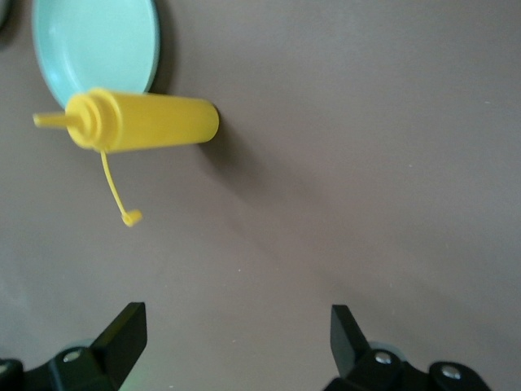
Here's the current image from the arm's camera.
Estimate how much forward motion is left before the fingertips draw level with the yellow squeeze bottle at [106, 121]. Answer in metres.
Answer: 0.069 m in the pointing direction.
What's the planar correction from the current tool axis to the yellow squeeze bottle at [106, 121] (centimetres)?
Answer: The gripper should go 9.8 cm left and 10.5 cm up.
